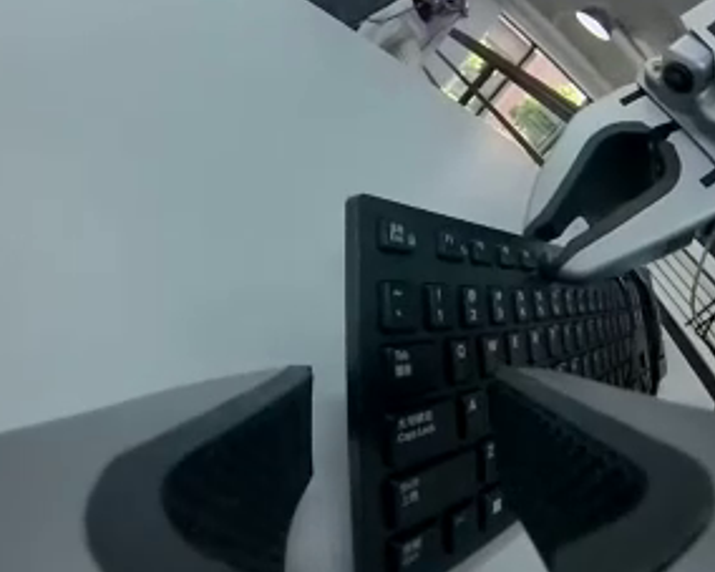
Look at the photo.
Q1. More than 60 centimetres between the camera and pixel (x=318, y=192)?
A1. No

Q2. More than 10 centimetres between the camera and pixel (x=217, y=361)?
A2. Yes

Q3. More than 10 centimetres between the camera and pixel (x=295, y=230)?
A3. Yes

